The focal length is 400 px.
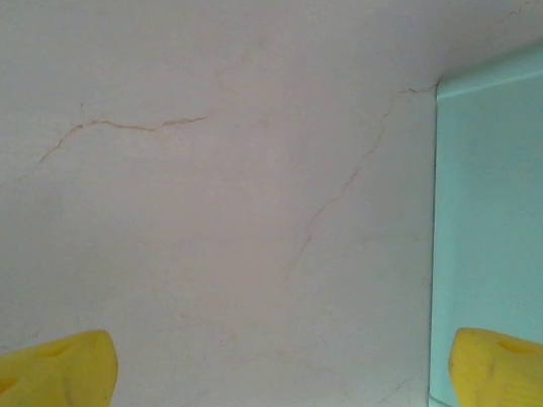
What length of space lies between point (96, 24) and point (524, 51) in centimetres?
28.0

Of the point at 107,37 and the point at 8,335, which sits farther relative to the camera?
the point at 107,37

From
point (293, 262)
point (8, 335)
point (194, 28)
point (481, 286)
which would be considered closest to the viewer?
point (8, 335)

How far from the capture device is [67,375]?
76 mm

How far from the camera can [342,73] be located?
290 millimetres

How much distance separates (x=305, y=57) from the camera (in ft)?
0.90

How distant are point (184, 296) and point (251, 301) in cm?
4.4

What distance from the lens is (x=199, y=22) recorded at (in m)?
0.23

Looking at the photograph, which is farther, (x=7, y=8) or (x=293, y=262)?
(x=293, y=262)

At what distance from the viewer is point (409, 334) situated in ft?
1.07

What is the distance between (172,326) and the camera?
0.23 metres

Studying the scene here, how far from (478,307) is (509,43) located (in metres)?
0.28

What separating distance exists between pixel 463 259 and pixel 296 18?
22.2 cm

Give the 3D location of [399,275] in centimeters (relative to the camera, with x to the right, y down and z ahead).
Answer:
(10.4, 5.8, 32.1)

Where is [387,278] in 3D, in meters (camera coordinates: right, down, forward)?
(0.092, 0.059, 0.314)

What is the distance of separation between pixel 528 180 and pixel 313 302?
17.0 centimetres

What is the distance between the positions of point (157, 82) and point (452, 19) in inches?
11.16

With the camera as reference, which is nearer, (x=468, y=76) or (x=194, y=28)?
(x=194, y=28)

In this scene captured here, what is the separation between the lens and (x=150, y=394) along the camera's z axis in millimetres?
219

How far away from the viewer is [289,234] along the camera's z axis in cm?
26.7

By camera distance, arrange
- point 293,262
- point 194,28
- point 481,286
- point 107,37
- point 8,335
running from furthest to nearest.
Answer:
1. point 481,286
2. point 293,262
3. point 194,28
4. point 107,37
5. point 8,335

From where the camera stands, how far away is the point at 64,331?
19.7 cm

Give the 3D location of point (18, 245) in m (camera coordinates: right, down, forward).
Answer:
(-0.120, 0.020, 0.188)
